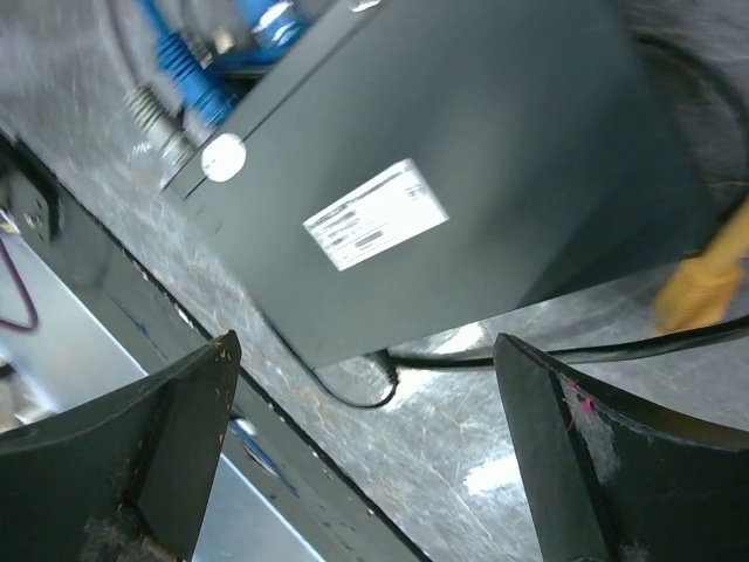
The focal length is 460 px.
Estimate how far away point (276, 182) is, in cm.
15.3
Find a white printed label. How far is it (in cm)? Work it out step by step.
Position in the image: (393, 207)
Edge pixels: (356, 190), (392, 246)
Apparent size = √((392 - 356)² + (246 - 190)²) = 67 px
Actual size ≈ 2.1 cm
Distance = focal length · actual size / apparent size = 460 · 2.1 / 67 = 14.4 cm
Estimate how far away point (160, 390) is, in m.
0.097
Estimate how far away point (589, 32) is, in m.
0.093
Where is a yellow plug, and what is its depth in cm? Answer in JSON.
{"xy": [698, 293], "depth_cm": 12.1}
